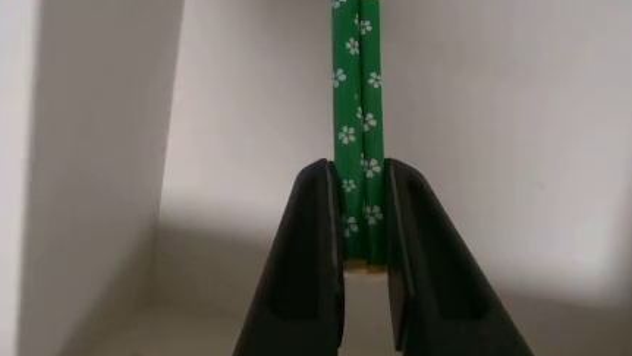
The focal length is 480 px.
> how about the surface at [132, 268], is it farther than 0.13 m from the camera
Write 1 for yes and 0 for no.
1
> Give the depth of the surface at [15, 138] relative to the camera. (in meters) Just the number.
0.19
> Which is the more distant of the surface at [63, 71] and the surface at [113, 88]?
surface at [113, 88]
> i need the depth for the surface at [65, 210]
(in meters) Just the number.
0.22
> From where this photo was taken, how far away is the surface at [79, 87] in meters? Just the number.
0.22
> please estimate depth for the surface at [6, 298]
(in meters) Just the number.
0.19
